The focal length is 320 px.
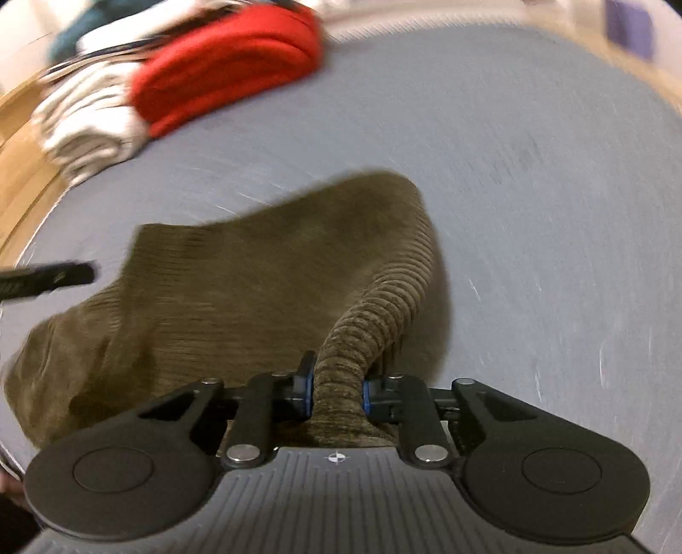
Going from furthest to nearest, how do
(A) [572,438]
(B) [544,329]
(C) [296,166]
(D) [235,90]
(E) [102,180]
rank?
(E) [102,180] > (D) [235,90] > (C) [296,166] > (B) [544,329] > (A) [572,438]

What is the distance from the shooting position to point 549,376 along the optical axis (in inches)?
7.84

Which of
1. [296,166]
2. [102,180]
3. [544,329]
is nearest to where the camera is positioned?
[544,329]

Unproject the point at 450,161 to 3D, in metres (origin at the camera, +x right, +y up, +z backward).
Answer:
(0.150, 0.162, -0.381)

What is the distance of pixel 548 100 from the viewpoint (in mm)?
427

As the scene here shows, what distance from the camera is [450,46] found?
2.398 ft

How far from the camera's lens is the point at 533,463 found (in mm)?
47

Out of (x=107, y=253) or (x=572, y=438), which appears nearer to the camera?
(x=572, y=438)

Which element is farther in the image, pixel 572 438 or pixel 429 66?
pixel 429 66

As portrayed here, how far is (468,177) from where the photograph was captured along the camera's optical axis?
35.3cm

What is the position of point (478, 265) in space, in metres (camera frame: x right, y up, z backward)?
(0.133, 0.017, -0.279)

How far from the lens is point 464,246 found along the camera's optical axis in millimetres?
296

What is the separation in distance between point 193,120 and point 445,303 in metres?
0.978

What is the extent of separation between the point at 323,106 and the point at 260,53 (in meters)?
0.264

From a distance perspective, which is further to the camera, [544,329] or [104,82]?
[104,82]

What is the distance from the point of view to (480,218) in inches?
12.25

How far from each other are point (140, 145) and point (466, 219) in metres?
1.049

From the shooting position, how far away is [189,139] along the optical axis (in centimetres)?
79.5

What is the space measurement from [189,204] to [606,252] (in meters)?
0.633

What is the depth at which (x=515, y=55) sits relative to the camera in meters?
0.605

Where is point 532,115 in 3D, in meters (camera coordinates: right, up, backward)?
(0.330, 0.285, -0.406)

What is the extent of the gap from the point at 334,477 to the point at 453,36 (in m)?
1.261

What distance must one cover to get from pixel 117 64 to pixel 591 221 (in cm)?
129.3
